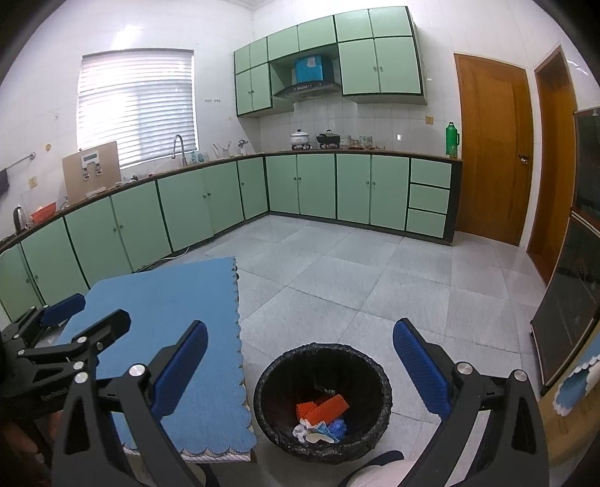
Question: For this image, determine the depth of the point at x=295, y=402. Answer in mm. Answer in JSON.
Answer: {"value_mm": 627}

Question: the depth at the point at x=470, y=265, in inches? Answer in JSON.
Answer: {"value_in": 59}

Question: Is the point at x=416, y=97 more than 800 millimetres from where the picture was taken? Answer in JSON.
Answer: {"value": true}

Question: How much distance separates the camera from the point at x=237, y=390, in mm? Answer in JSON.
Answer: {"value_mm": 297}

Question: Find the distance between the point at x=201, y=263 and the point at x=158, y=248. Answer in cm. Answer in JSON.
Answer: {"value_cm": 145}

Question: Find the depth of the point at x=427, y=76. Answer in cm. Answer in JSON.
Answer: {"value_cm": 163}

